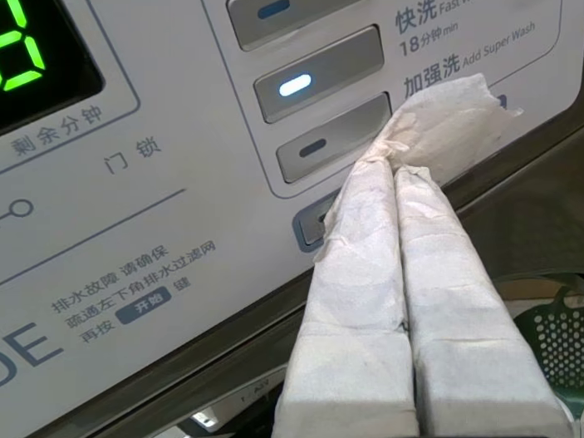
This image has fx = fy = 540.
the button @ [333, 139] distance from viewpoint: 11 centimeters
measured depth of the control panel @ [141, 173]: 10 centimeters
sensor-to-surface at [431, 131] distance: 13 centimeters
depth at the surface at [265, 219]: 12 centimeters
